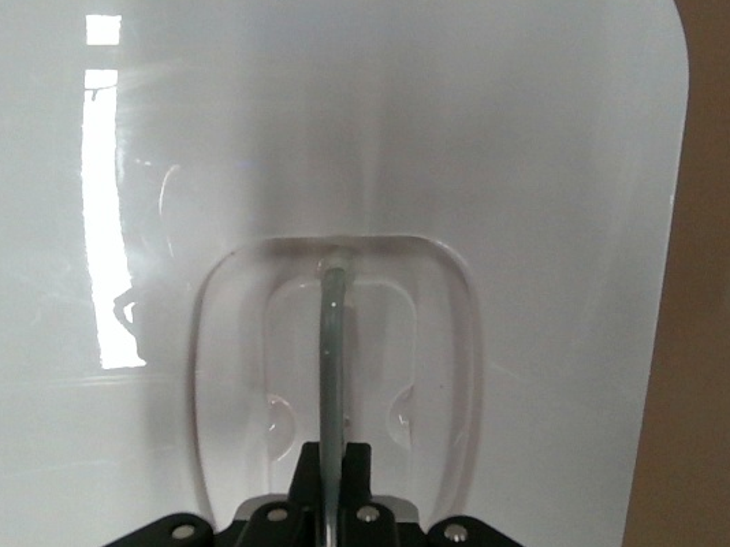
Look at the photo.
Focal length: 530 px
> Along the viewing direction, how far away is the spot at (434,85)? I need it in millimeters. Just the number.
205
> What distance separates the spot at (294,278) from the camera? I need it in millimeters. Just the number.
211
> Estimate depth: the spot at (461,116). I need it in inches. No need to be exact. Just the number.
8
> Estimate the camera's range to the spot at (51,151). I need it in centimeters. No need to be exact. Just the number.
18
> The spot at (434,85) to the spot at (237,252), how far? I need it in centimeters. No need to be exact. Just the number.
10
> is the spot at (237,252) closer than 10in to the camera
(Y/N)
Y
